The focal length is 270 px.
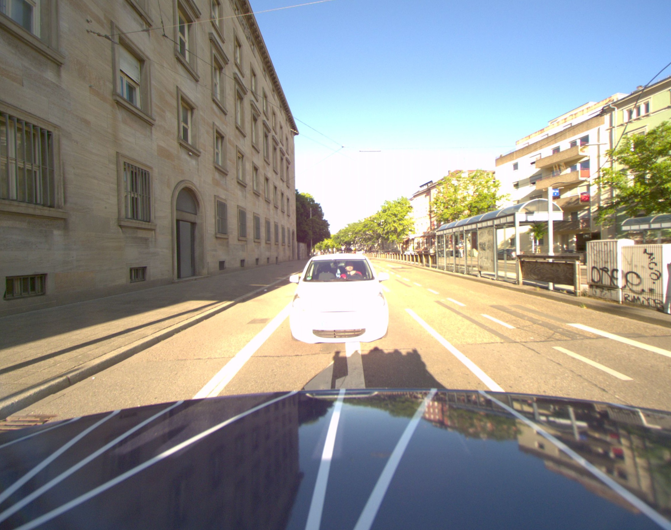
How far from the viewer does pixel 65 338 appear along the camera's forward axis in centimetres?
530

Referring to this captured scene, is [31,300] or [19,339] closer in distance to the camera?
[19,339]

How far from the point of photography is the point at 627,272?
18.6ft

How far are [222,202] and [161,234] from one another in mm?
5960

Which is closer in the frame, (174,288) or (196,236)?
(174,288)

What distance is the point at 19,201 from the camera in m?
6.64

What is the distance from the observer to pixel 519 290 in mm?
8895

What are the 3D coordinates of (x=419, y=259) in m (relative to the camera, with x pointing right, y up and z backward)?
(6.98, 0.46, -22.03)

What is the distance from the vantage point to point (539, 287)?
31.3 feet

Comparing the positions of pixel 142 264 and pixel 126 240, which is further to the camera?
pixel 142 264

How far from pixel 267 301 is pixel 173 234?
5.90m

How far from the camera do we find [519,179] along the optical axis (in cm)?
3775

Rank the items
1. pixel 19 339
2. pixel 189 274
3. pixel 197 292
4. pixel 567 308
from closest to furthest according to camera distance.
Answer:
pixel 19 339, pixel 567 308, pixel 197 292, pixel 189 274

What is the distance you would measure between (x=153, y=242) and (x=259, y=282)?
510cm

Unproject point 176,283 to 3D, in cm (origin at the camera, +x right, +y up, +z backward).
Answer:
(-680, -79, -1181)

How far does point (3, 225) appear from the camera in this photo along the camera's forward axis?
20.0ft

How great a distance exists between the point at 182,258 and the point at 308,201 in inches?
1906

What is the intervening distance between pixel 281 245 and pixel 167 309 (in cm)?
2428

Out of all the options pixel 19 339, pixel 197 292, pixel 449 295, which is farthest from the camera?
pixel 197 292

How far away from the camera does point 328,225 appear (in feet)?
206

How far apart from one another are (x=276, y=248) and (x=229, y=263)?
11974 millimetres

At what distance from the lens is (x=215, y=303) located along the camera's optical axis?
8820 mm

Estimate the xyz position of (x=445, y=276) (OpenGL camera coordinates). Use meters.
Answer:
(6.12, -0.59, -14.78)
